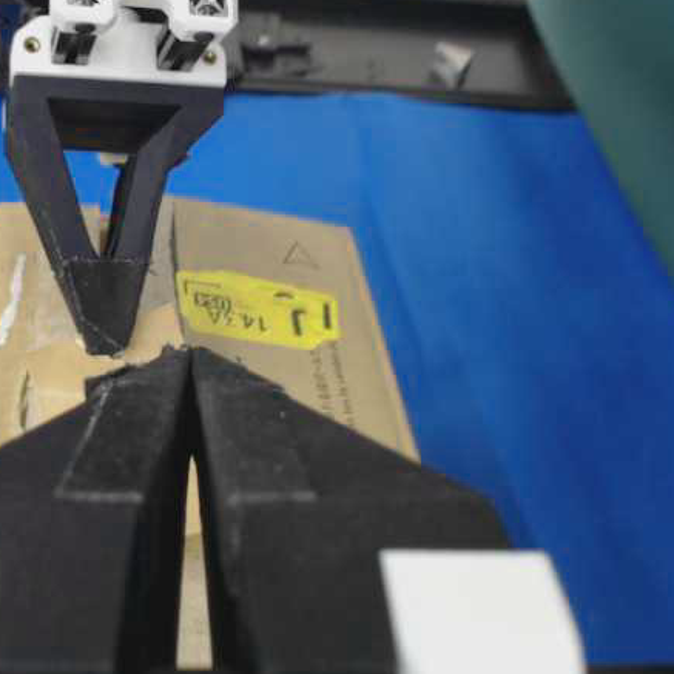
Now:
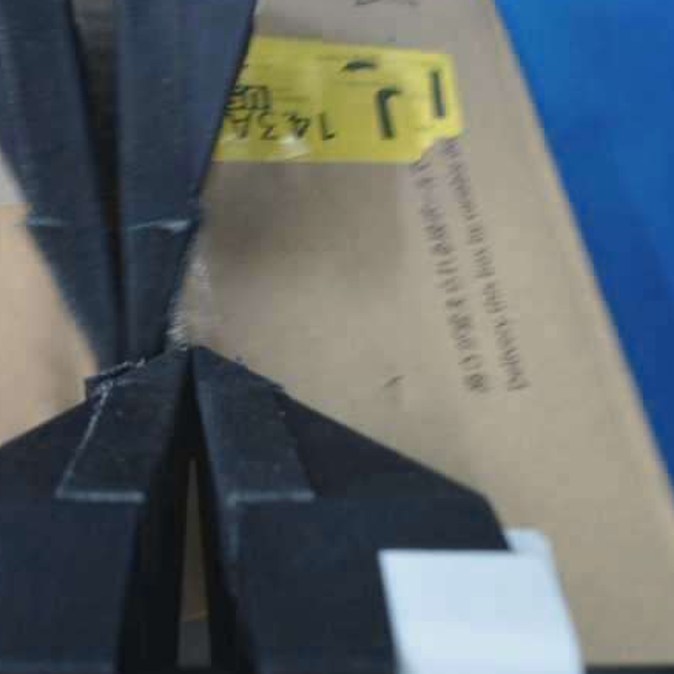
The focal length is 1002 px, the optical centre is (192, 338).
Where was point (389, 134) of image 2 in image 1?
[298, 333]
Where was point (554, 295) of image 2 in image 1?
[388, 423]
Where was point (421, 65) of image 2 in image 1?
[319, 299]
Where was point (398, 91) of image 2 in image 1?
[305, 311]
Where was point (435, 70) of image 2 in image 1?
[326, 303]
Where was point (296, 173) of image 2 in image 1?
[244, 346]
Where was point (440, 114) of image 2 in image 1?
[328, 327]
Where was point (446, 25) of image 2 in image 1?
[337, 277]
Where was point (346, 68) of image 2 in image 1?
[275, 295]
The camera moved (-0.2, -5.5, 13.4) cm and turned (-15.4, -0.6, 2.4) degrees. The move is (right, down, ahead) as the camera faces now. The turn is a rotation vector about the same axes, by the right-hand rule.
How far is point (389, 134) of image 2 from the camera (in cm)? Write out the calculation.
In image 1: (298, 333)
Lens distortion: small
Corrected for the turn = (298, 333) rotated by (15.4, 0.6, -2.4) degrees = (307, 52)
Disparity in x = 307 - 389 = -82 px
Pixels from centre = 307 - 192 = 115 px
Depth = (focal length · move right - pixels from centre · move ahead) / disparity = (1002 · (-0.2) - 115 · 13.4) / (-82) = (-200.4 - 1541) / (-82) = -1741.4 / (-82) = 21.2 cm
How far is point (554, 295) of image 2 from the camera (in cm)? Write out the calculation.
In image 1: (388, 423)
Lens distortion: small
Corrected for the turn = (388, 423) rotated by (15.4, 0.6, -2.4) degrees = (400, 143)
Disparity in x = 400 - 554 = -154 px
Pixels from centre = 400 - 192 = 208 px
Depth = (focal length · move right - pixels from centre · move ahead) / disparity = (1002 · (-0.2) - 208 · 13.4) / (-154) = (-200.4 - 2787.2) / (-154) = -2987.6 / (-154) = 19.4 cm
